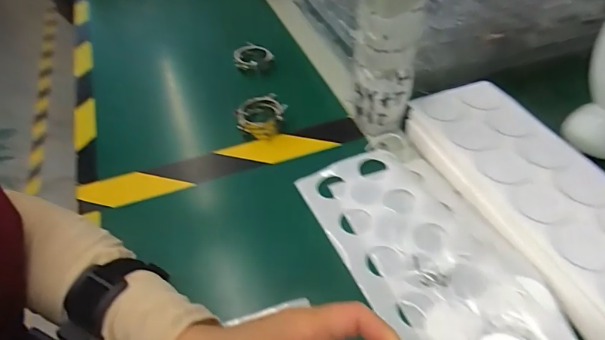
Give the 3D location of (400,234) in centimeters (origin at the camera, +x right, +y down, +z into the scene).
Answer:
(8.6, 5.6, 37.7)

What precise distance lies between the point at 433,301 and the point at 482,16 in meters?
0.353

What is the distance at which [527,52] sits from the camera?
53.3cm

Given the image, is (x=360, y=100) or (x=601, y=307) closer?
(x=601, y=307)

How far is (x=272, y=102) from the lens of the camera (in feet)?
1.603

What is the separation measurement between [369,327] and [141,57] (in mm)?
824

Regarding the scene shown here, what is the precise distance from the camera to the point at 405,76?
40.6cm

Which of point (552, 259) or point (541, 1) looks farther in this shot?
point (541, 1)

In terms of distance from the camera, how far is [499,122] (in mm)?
429

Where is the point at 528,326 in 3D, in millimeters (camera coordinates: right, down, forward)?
(163, 113, 310)

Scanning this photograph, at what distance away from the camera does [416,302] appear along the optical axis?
13.15 inches

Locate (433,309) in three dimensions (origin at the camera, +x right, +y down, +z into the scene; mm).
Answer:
(100, 107, 330)

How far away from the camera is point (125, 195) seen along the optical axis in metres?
0.415

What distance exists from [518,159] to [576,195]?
0.179 ft

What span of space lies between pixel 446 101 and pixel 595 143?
158 mm

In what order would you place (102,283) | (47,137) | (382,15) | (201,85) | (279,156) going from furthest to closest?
(47,137), (201,85), (279,156), (382,15), (102,283)

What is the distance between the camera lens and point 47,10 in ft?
6.855

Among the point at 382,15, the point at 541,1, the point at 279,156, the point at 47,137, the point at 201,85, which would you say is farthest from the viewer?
the point at 47,137

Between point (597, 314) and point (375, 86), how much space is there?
25.6 centimetres

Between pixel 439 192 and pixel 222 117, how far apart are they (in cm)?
66.6

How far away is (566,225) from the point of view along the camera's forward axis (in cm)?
34.1

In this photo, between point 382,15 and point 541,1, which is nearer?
point 382,15

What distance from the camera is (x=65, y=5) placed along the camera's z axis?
124.4 cm
